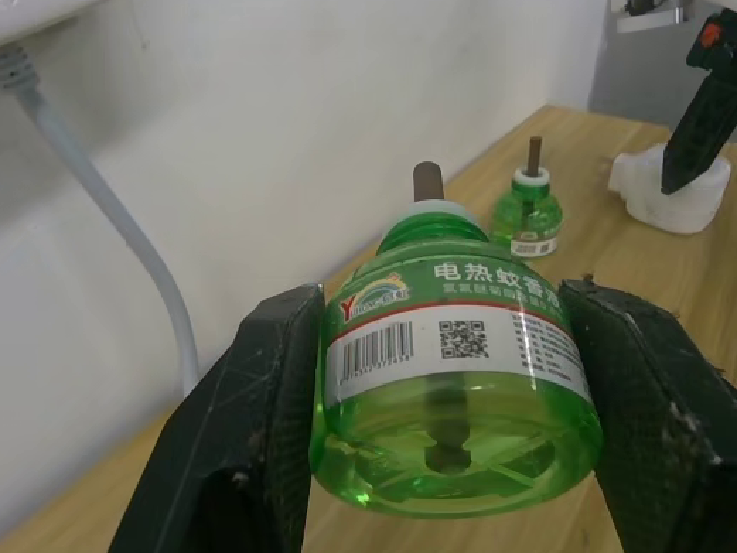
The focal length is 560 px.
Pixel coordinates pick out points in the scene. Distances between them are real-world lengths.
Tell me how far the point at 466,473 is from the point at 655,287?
35.6 cm

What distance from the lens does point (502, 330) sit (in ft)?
0.24

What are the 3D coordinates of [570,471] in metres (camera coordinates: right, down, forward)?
(0.030, 0.029, 0.080)

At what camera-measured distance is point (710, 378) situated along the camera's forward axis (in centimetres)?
6.4

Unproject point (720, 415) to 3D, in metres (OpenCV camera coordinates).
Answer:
(0.039, 0.015, 0.059)

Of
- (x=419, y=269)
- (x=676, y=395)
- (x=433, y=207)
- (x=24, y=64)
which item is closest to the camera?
(x=676, y=395)

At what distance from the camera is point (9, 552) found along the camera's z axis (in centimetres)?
27.4

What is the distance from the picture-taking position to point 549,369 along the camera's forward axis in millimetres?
72

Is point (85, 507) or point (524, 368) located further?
point (85, 507)

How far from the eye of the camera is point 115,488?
292mm

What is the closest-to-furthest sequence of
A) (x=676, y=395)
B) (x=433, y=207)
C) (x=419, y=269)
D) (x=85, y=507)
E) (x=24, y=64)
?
(x=676, y=395) → (x=419, y=269) → (x=433, y=207) → (x=24, y=64) → (x=85, y=507)

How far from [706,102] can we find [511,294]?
0.30 meters

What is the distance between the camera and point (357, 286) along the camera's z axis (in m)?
0.09

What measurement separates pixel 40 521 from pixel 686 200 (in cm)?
45.2

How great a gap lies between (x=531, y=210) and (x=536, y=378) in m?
0.34

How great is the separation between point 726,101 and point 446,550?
0.28 metres

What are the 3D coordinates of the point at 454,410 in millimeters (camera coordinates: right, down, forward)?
(11, 17, 69)

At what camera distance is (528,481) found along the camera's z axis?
0.270 ft

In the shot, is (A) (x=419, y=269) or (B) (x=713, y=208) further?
(B) (x=713, y=208)

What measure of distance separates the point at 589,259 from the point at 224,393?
390mm

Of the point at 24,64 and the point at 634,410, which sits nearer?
the point at 634,410

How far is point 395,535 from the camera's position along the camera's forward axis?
0.26 meters

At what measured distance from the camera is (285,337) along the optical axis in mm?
75
